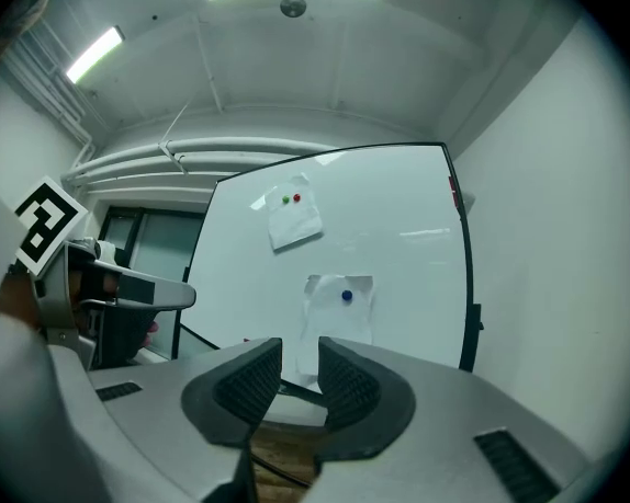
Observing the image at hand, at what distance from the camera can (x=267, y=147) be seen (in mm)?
1000

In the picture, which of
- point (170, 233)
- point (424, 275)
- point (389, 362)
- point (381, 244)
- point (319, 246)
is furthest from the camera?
point (170, 233)

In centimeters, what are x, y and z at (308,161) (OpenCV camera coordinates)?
(-2.3, -40.0, 68.5)

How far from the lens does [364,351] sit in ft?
0.276

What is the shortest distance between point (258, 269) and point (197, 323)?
1.474 ft

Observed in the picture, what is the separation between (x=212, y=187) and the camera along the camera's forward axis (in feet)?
4.869

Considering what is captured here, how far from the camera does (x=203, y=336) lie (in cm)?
61.2

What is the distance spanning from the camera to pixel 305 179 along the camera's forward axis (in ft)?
2.151

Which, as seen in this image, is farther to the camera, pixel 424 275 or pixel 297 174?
pixel 297 174

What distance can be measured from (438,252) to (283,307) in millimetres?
503

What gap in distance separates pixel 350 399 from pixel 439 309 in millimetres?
445

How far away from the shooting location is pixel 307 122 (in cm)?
168.8

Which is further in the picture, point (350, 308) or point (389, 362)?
point (350, 308)

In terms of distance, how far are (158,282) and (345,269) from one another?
0.450m

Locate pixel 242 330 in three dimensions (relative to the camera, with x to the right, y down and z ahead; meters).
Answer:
(-0.273, 0.299, 0.553)

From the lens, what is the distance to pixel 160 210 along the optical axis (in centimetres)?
166.2

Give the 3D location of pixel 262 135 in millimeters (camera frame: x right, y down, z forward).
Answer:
(-575, -1333, 1616)

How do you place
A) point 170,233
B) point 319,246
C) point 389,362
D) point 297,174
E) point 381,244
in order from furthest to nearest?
point 170,233
point 297,174
point 319,246
point 381,244
point 389,362

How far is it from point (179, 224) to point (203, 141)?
1.190 meters

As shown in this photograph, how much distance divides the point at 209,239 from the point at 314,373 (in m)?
0.789

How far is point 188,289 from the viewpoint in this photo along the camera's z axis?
139 millimetres

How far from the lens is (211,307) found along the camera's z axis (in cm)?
64.2

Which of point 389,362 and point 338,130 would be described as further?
point 338,130
